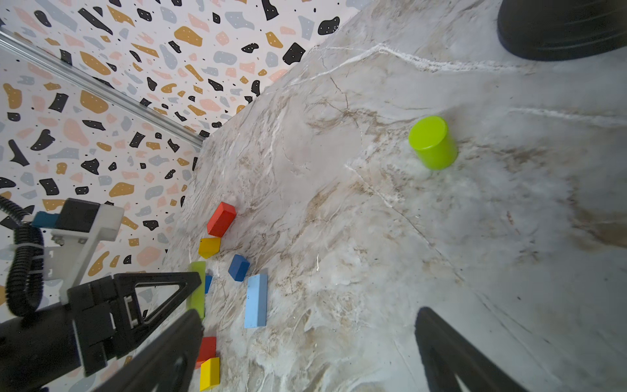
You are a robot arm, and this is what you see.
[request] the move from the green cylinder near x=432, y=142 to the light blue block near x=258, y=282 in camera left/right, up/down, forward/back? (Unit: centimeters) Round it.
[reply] left 17 cm, down 15 cm, forward 13 cm
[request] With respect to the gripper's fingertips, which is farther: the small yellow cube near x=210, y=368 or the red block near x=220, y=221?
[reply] the red block
